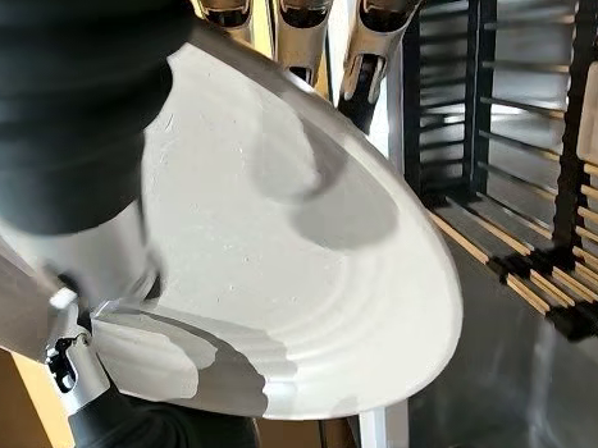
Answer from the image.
What is the depth value of pixel 305,287? Write numbers in words.

Sixteen centimetres

Which of pixel 103,287 and pixel 53,156 is the camera farther from?

Pixel 103,287

Between pixel 305,287 and pixel 103,287, how far is it? Write numbers in words.

Eight centimetres

Am I right that pixel 352,100 is closer to the camera than pixel 141,297, or not? Write 1 for yes and 0 for no.

1

Identify whichever of pixel 18,195 and pixel 273,95 lies farther from the camera.

Pixel 273,95

How far apart are pixel 141,297 and pixel 273,95 in real space, point to point? Write numbers in words.

Twelve centimetres

